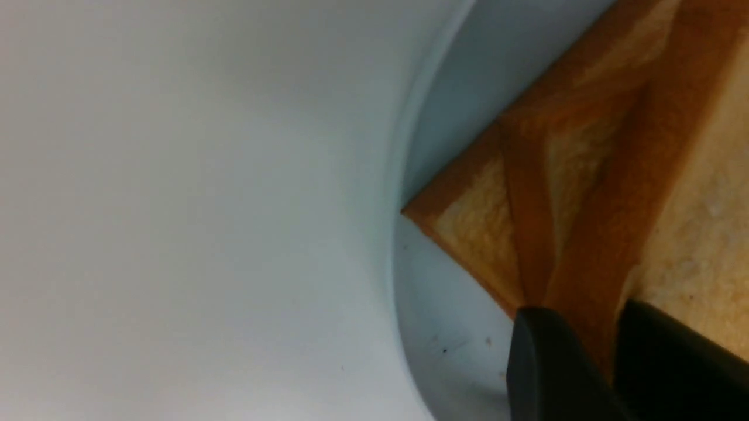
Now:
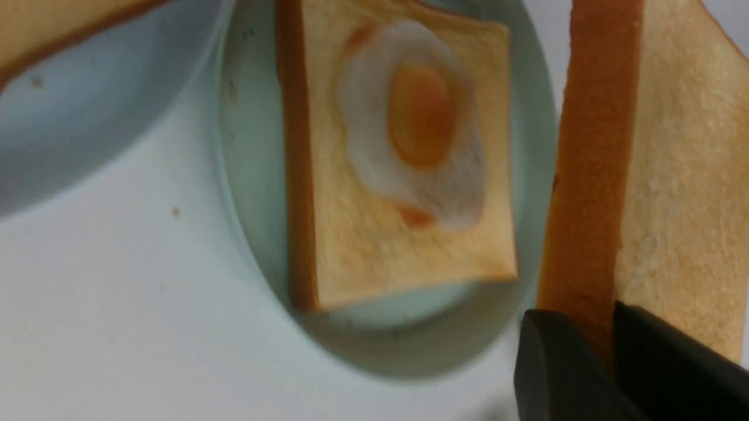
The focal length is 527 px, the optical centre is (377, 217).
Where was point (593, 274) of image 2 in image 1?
moved
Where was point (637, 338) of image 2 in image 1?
on the gripper
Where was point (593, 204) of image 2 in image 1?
moved
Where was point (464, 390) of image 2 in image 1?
out of view
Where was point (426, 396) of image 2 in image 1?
out of view
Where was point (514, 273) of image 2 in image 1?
out of view
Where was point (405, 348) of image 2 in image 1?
out of view
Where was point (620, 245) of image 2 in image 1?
moved
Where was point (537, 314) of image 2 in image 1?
on the gripper
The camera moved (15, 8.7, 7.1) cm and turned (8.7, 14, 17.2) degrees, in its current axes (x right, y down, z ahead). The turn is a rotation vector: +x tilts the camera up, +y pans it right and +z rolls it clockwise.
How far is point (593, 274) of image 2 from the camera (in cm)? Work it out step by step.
Match in image 1: it moved, so can't triangulate
Depth ≈ 11.8 cm
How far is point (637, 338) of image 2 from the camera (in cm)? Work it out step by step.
Match in image 1: it moves with the camera, so can't triangulate
Depth ≈ 10.3 cm
